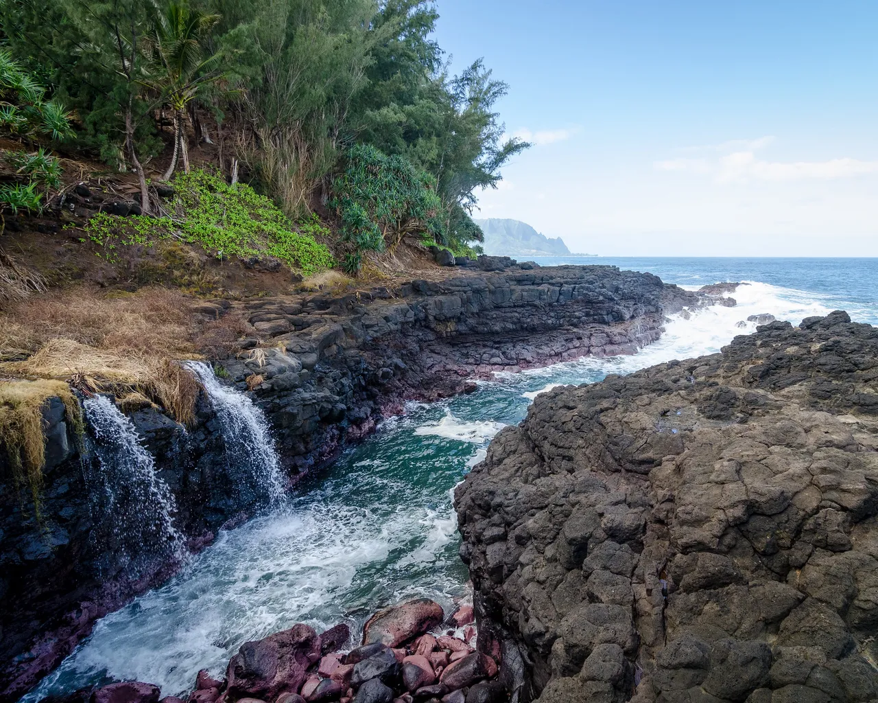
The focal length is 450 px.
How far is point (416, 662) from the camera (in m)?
5.402
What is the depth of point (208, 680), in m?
5.492
